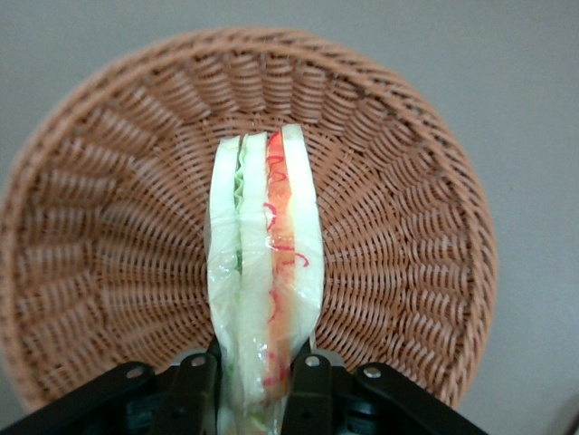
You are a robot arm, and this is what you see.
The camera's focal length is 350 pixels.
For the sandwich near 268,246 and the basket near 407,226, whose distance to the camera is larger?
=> the basket
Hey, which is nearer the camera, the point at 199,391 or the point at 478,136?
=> the point at 199,391
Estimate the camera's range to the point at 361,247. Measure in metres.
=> roughly 0.244 m
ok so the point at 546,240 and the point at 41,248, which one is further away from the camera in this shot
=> the point at 546,240
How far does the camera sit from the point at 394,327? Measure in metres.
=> roughly 0.254 m
